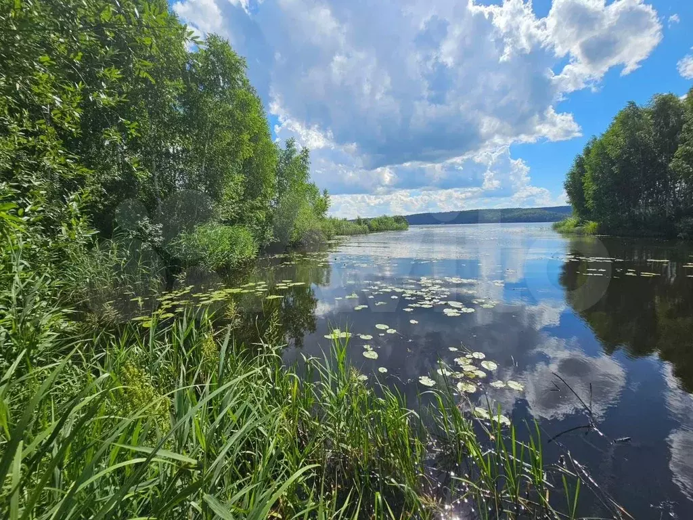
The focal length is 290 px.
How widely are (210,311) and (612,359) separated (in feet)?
24.0

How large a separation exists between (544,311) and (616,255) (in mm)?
12911

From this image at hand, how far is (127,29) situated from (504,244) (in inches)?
1074

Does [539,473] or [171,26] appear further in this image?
[171,26]

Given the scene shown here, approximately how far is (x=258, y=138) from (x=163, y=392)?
21.1 metres

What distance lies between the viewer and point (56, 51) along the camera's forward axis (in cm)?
281

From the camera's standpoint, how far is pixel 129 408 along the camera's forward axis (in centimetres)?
176

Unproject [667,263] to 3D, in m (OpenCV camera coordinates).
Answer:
(13.30, 0.13, 12.04)

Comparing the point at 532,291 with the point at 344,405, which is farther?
the point at 532,291

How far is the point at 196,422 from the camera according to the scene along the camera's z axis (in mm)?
1479

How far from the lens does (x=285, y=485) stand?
1.24 meters

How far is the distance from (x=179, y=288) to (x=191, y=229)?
435 centimetres

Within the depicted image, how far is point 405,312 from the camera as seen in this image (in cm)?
664

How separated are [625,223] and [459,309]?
32321mm

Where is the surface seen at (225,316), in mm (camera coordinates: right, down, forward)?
(-2592, 1213, 6238)

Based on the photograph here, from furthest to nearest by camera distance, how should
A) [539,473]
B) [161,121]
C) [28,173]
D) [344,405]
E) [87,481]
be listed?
[161,121] > [28,173] > [344,405] > [539,473] > [87,481]

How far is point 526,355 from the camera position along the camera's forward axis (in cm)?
452

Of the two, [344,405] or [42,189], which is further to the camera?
[42,189]

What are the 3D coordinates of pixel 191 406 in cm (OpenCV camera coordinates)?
(-103, 97, 192)

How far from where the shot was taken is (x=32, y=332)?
2008 mm

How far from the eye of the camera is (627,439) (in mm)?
2707

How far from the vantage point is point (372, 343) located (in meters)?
5.01

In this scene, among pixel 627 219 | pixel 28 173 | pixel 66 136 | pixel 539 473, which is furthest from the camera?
pixel 627 219
